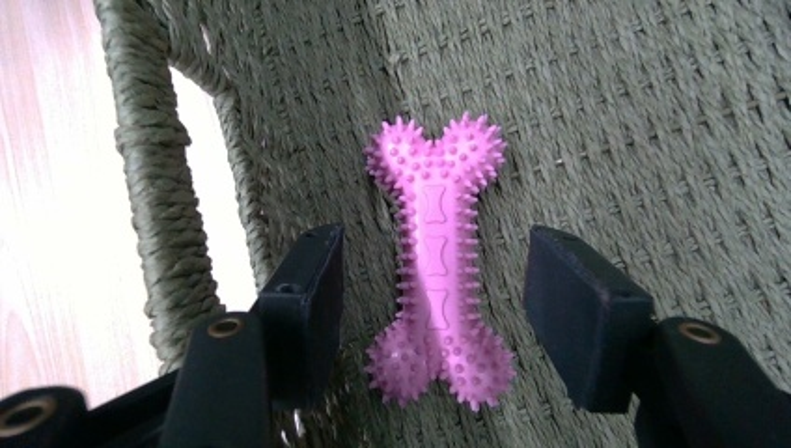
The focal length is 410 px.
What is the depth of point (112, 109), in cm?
22.7
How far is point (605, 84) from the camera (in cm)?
18.4
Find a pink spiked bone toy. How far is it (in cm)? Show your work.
Position in the image: (437, 342)
Edge pixels: (430, 142), (440, 377)
Apparent size = √((440 - 430)² + (377 - 142)²) = 235 px
Real size ≈ 9.2 cm
Depth = focal length × real size / apparent size = 410 × 9.2 / 235 = 16.1 cm
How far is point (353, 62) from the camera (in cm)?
20.2
